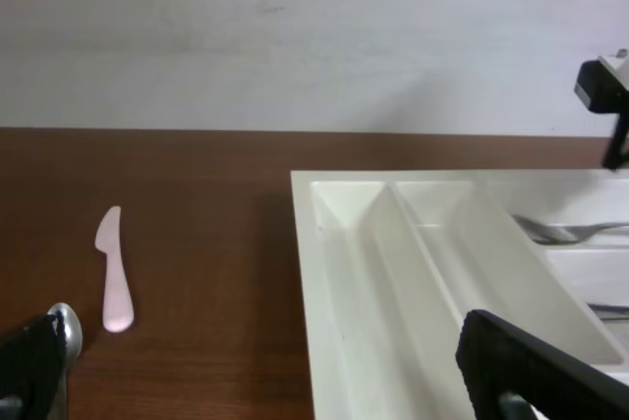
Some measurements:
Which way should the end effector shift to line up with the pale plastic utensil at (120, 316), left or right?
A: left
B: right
A
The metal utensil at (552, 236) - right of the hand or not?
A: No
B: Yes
B
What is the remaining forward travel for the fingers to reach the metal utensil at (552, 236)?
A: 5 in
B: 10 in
B
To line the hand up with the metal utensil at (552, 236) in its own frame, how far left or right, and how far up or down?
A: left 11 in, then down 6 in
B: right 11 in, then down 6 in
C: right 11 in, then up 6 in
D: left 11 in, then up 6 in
B
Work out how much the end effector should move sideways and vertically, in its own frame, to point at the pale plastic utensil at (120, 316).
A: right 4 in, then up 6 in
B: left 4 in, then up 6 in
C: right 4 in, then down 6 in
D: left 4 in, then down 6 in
D
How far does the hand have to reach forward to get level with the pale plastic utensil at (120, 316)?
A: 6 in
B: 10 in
A
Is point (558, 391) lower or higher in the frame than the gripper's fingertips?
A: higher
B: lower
B
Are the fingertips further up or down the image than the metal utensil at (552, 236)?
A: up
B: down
B
